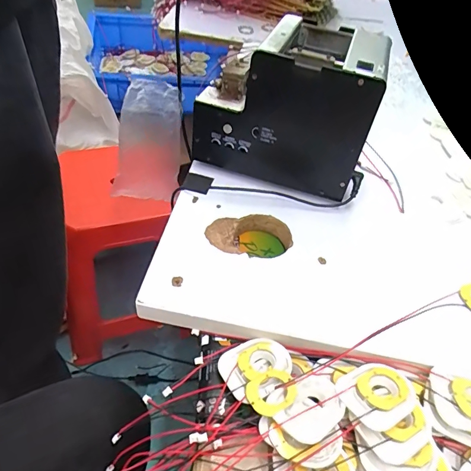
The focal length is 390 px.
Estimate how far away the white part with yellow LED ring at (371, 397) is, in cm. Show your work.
Edge pixels: (355, 368), (399, 422)
Real span ≈ 5.4 cm
Apparent span = √((399 - 355)² + (422 - 368)²) = 70 px
Depth = focal length · real span / apparent span = 390 · 5.4 / 70 = 30.1 cm
